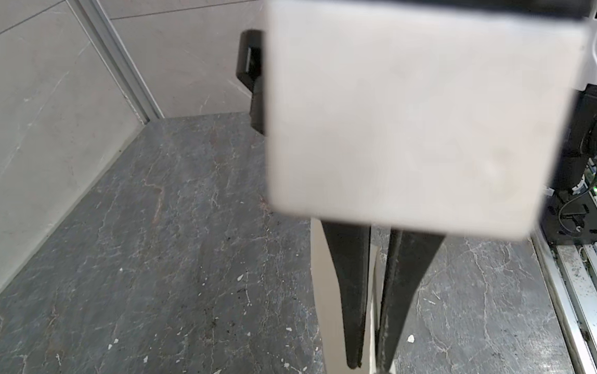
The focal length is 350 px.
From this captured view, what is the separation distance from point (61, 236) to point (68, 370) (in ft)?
0.791

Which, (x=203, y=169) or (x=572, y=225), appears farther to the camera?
(x=203, y=169)

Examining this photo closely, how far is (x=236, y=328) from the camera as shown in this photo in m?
0.412

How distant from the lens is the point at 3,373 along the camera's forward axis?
463mm

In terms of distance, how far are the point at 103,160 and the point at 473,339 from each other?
723 mm

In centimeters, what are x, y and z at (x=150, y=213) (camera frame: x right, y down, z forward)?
(-22.3, 4.0, 60.9)

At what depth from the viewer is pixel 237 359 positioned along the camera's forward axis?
38.5 cm

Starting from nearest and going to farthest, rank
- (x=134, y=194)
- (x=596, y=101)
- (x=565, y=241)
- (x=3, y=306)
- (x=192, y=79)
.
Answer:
(x=596, y=101), (x=565, y=241), (x=3, y=306), (x=134, y=194), (x=192, y=79)

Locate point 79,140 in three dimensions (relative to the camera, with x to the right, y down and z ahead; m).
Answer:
(-0.383, -0.077, 0.738)

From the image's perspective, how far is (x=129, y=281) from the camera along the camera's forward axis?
1.684 feet

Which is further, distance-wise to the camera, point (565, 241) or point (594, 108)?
point (565, 241)

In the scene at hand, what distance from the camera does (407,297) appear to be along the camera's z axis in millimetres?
108

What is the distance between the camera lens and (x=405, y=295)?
0.107 m

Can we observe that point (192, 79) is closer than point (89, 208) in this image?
No

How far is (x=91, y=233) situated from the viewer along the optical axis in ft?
1.997

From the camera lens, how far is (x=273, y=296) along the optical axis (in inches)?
16.87

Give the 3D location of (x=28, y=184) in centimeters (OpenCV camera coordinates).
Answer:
(-40.7, -0.1, 64.8)

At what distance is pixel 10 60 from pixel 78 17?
0.535 feet

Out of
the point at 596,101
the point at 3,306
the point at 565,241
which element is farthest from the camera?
the point at 3,306

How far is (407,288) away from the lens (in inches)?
4.20

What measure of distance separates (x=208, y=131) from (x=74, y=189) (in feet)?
0.792

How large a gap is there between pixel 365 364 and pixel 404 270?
1.55 inches

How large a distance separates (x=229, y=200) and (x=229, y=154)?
0.402 ft
